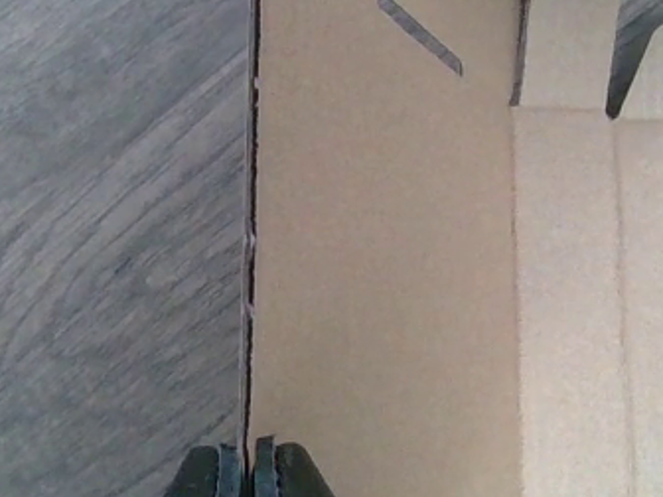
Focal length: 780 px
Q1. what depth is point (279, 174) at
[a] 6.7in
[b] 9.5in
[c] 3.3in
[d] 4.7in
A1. [d]

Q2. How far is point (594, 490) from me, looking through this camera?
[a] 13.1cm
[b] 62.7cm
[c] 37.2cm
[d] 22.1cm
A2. [d]

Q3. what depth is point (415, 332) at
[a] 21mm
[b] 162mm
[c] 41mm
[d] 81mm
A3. [b]

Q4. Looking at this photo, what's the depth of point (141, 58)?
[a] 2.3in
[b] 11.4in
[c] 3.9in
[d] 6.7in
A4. [b]

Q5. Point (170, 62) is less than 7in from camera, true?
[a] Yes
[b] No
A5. [b]

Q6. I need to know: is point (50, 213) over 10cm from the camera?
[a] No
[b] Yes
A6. [b]

